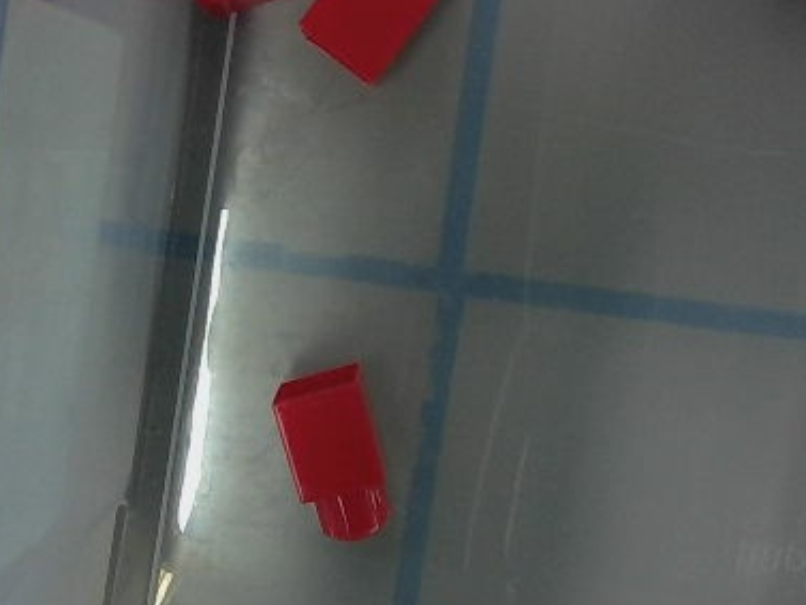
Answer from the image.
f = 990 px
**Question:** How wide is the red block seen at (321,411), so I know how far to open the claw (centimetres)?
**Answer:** 3.1

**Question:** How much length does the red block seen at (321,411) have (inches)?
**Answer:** 2.3

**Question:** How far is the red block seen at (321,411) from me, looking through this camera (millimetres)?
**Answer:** 336

